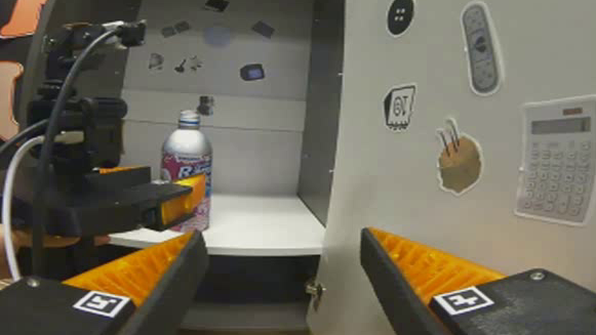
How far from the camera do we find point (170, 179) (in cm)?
44.2

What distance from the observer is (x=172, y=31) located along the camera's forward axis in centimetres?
62.3

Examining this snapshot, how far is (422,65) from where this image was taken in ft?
0.706

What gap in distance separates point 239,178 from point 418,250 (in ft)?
1.989

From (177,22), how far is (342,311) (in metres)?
0.704

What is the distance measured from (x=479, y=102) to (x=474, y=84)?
0.043 ft

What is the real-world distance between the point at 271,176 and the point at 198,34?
1.305ft

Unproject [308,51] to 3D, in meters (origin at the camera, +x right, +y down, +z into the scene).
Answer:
(0.025, -0.296, 0.691)

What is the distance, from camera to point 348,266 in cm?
35.2

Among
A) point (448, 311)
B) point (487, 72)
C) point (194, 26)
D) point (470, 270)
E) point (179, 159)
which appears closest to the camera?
point (448, 311)

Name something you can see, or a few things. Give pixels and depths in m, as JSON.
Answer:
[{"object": "door", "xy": [546, 71], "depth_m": 0.107}]

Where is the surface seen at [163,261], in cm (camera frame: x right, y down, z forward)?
(-5.4, 4.7, 12.2)

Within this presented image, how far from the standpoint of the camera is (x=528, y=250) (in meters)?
0.116

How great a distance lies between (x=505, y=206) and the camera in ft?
0.447

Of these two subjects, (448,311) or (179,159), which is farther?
(179,159)

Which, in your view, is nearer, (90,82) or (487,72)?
(487,72)

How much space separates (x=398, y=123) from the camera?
254mm

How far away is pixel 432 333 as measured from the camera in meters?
0.072
